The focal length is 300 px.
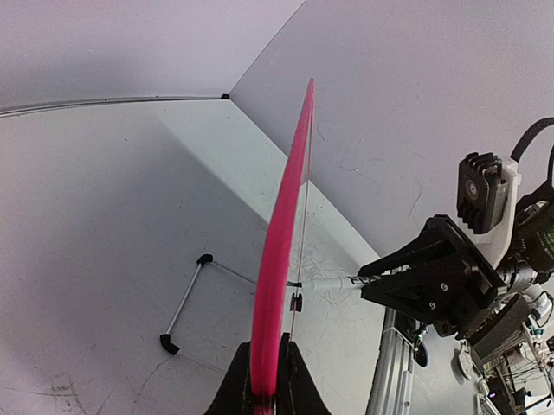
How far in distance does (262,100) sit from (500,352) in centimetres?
314.3

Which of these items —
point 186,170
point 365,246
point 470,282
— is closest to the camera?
point 470,282

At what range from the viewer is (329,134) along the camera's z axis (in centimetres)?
81.8

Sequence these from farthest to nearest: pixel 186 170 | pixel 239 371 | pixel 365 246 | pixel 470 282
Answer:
1. pixel 365 246
2. pixel 186 170
3. pixel 470 282
4. pixel 239 371

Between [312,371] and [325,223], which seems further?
[325,223]

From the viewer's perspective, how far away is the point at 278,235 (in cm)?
6.7

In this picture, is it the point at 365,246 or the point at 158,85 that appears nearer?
the point at 158,85

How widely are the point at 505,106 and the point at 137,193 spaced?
2.893ft

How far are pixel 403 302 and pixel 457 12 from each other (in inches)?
31.44

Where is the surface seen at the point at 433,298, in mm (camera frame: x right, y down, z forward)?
(132, 78, 205)

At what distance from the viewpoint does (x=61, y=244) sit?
0.28 meters

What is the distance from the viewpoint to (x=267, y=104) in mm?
873

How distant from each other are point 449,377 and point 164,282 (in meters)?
0.78

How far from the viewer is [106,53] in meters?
0.43

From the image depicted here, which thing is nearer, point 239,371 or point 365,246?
point 239,371

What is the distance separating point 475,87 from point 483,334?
1.05 metres

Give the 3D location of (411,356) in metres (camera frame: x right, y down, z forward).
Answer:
(0.319, 0.347, 0.547)

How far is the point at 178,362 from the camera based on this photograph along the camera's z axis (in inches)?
11.07

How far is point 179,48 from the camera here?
1.880ft

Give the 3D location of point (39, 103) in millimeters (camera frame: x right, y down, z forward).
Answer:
(-398, -171, 382)

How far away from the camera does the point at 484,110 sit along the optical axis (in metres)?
0.62

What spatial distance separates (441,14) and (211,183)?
0.74 m

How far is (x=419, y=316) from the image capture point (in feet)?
0.69
